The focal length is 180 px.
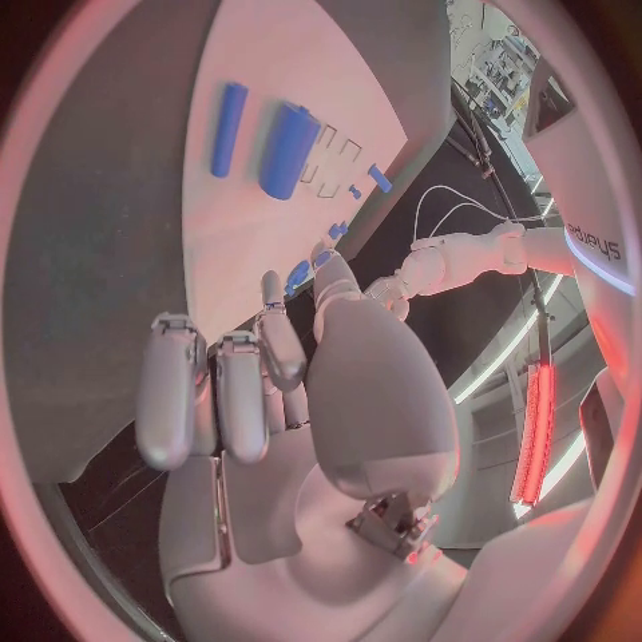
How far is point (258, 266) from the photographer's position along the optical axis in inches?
10.14

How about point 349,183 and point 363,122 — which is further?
point 349,183

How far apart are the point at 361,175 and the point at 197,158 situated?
267 mm

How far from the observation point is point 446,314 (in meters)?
0.874

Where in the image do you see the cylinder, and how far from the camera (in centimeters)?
(288, 150), 11.4 centimeters

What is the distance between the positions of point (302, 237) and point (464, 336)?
108.9 centimetres

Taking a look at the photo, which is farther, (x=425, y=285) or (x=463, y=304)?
(x=463, y=304)

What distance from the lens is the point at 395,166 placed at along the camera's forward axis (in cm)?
34.8

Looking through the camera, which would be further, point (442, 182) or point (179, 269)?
point (442, 182)

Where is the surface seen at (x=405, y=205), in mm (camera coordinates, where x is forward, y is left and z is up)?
(654, -385, 391)

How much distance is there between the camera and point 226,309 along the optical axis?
0.278m

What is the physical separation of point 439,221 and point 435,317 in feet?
1.525

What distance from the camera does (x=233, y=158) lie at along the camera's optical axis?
0.108m

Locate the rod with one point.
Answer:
(228,130)

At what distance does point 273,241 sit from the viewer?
0.239 meters

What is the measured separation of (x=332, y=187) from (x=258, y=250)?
11.7cm

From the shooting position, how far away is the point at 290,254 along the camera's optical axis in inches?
12.44

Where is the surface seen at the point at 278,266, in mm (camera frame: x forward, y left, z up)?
(313, 64, 76)

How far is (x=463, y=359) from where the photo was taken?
896mm
